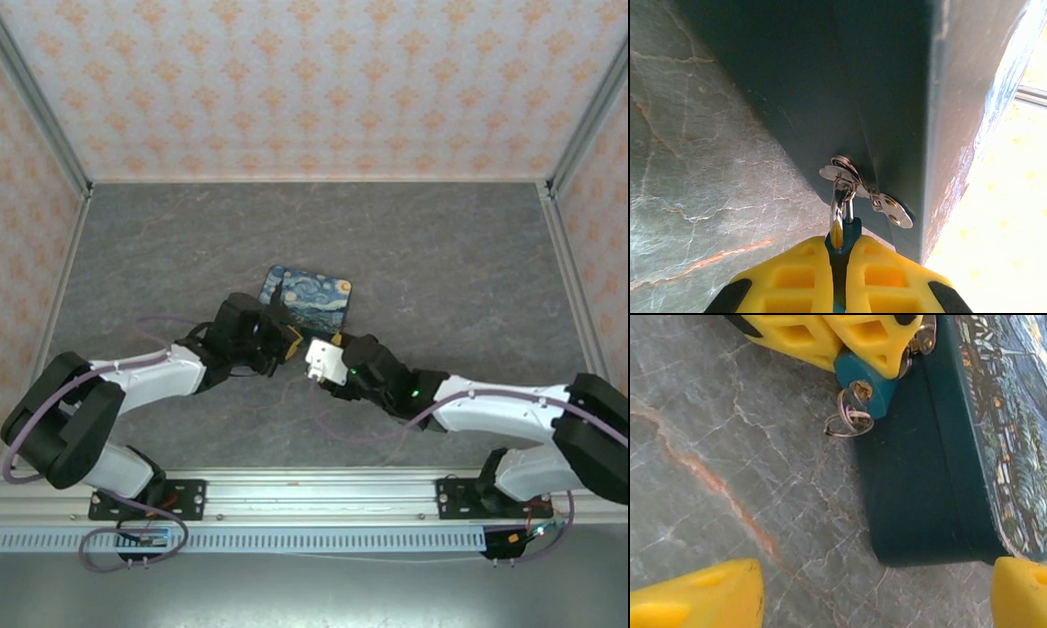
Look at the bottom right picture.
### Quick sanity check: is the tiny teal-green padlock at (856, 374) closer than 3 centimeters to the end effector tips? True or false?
False

